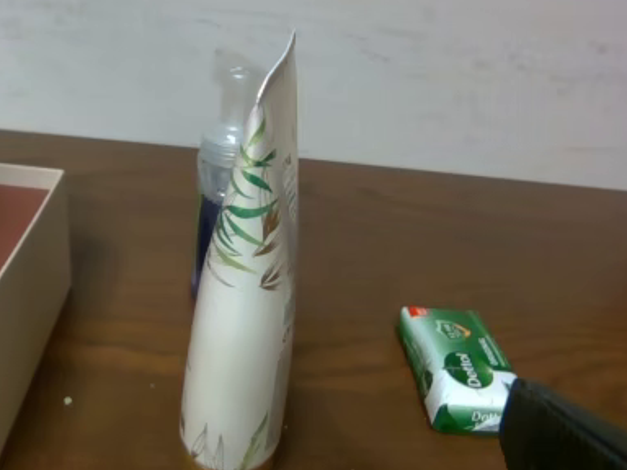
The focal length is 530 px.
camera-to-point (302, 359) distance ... 35.1 cm.
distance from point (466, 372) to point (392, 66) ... 36.6 cm.
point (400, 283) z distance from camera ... 44.9 cm.
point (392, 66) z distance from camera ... 58.2 cm.
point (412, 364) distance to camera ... 35.9 cm.
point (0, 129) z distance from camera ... 56.0 cm.
